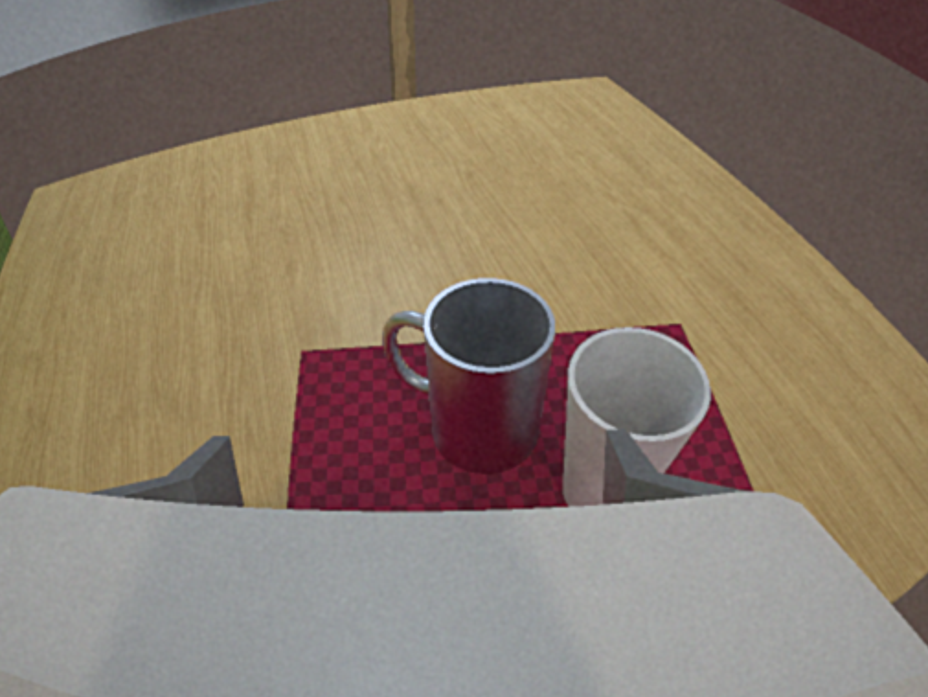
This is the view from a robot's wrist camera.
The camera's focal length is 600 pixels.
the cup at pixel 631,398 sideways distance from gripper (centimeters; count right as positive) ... 10.5
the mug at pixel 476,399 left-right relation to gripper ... right
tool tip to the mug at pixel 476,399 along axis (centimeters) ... 17.7
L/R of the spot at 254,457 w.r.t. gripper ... left
